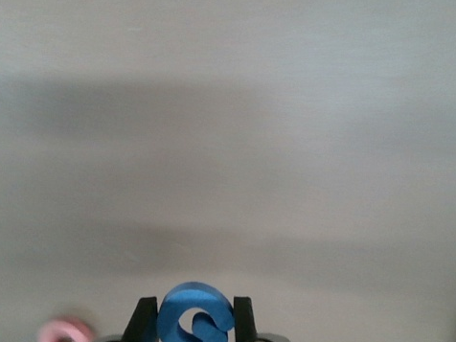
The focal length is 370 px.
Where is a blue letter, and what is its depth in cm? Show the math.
Location: (195, 323)
Edges: (160, 307), (227, 333)
Apparent size = √((227 − 160)² + (333 − 307)²) = 72 px
True size ≈ 2.9 cm
Depth = focal length × true size / apparent size = 370 × 2.9 / 72 = 14.9 cm
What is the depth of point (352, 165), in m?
0.220
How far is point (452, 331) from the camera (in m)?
0.245
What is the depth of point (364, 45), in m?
0.203
